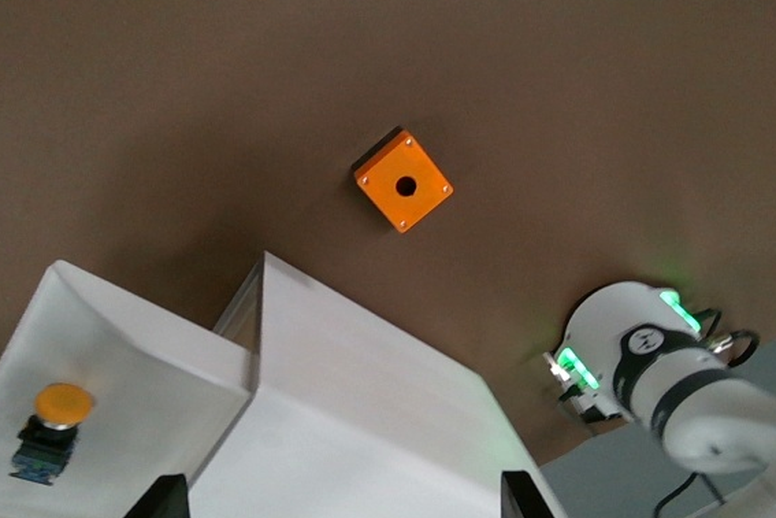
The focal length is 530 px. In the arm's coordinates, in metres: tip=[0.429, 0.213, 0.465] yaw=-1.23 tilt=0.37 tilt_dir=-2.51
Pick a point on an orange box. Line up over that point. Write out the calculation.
Orange box: pixel (400, 177)
Going straight down, the gripper lands at: (318, 150)
Gap right in the picture ≈ 0.083 m
Gap up in the picture ≈ -0.018 m
Picture right, in the arm's axes = (cos(yaw), sin(yaw)) = (cos(-1.23), sin(-1.23)) = (0.334, -0.942)
Picture up, in the arm's axes = (-sin(yaw), cos(yaw)) = (0.942, 0.334)
Move = gap right × picture right + gap up × picture up = 0.083 × (0.334, -0.942) + (-0.018) × (0.942, 0.334) = (0.011, -0.084) m
Goal = tip + move = (0.429, 0.213) + (0.011, -0.084) = (0.440, 0.129) m
Distance to move = √(0.011² + (-0.084)²) = 0.085 m
Already lined up (within 0.02 m)? 0.085 ≥ 0.02, so no
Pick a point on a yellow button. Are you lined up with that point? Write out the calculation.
Yellow button: pixel (63, 403)
Going straight down, the gripper lands at: (318, 150)
Gap right in the picture ≈ -0.207 m
Gap up in the picture ≈ -0.133 m
Picture right, in the arm's axes = (cos(yaw), sin(yaw)) = (cos(-1.23), sin(-1.23)) = (0.334, -0.942)
Picture up, in the arm's axes = (-sin(yaw), cos(yaw)) = (0.942, 0.334)
Move = gap right × picture right + gap up × picture up = -0.207 × (0.334, -0.942) + (-0.133) × (0.942, 0.334) = (-0.194, 0.151) m
Goal = tip + move = (0.429, 0.213) + (-0.194, 0.151) = (0.235, 0.364) m
Distance to move = √((-0.194)² + 0.151²) = 0.246 m
Lined up (within 0.02 m)? 0.246 ≥ 0.02, so no
